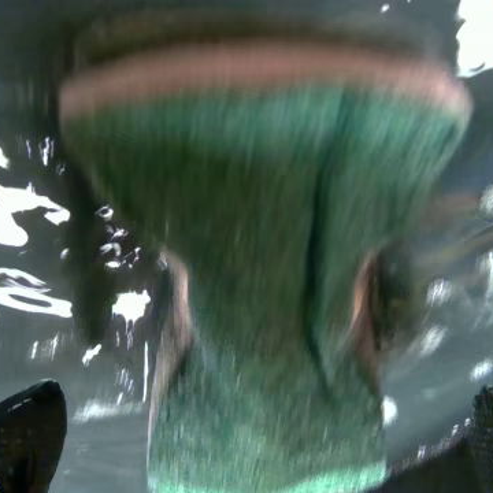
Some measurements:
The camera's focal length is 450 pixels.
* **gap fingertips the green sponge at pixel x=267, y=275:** 3.3 centimeters
